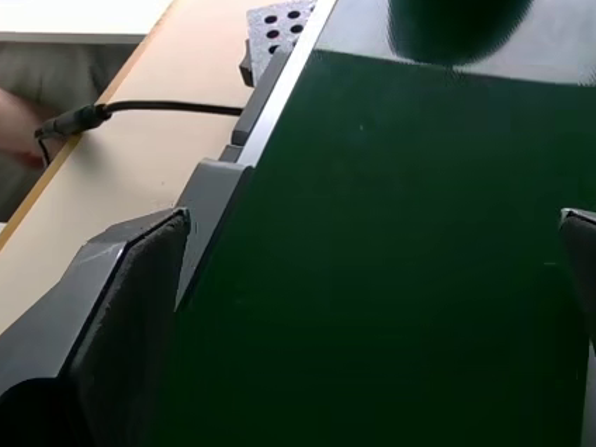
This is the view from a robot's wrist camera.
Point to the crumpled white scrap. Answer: Crumpled white scrap not found
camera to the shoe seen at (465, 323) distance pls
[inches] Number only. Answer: Not in this picture
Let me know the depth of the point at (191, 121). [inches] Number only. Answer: 9.4
